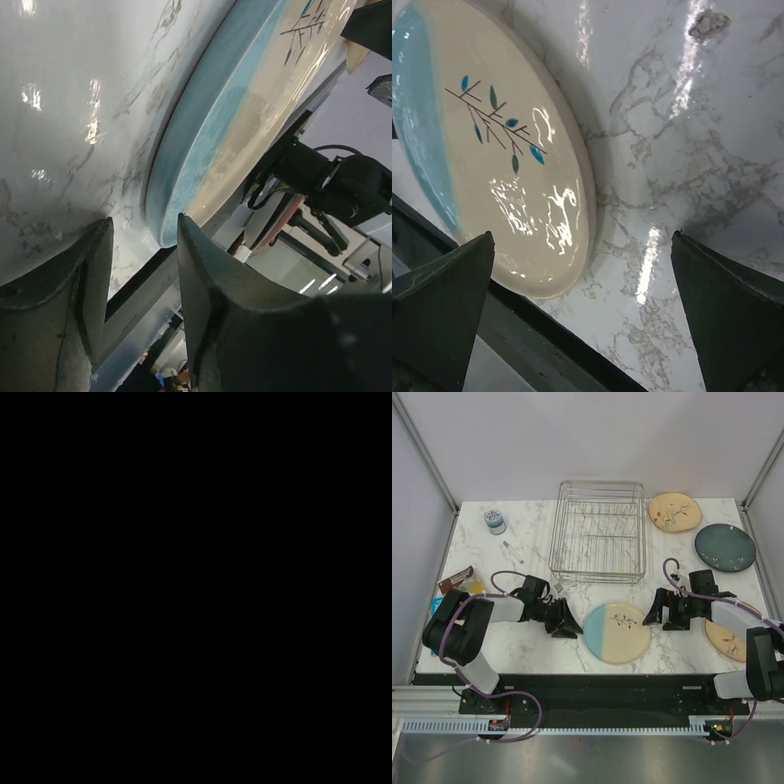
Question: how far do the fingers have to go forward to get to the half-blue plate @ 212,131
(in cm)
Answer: 5.7

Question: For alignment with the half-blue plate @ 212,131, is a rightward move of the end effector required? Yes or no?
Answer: Yes.

